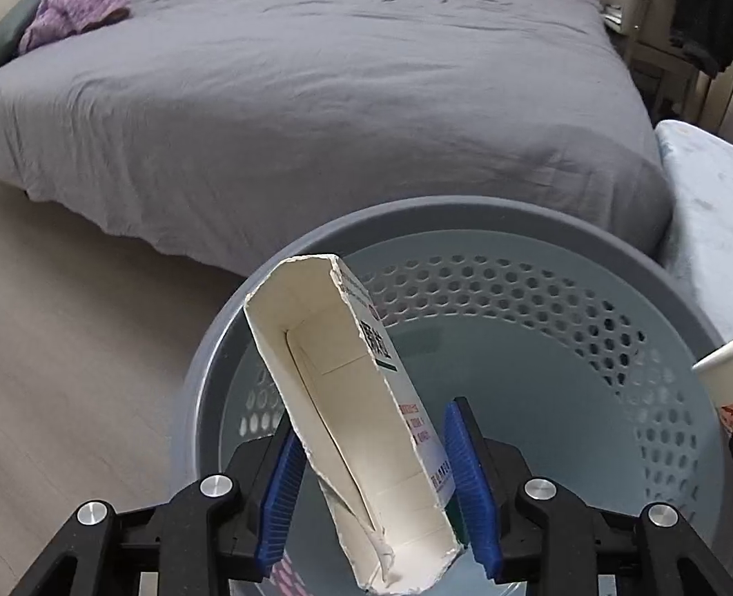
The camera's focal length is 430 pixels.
am i right that the spot at pixel (28, 183) is further from camera than the spot at pixel (291, 195) yes
So how far is the spot at pixel (291, 195) from the spot at pixel (529, 196)? A rough figure will do. My estimate is 23 cm.
The spot at pixel (529, 196) and the spot at pixel (557, 322): which one is nearer to the camera? Going with the spot at pixel (557, 322).
Estimate the distance that separates the spot at pixel (28, 183) and the spot at pixel (612, 498). A rough figure will do. 113 cm or so.
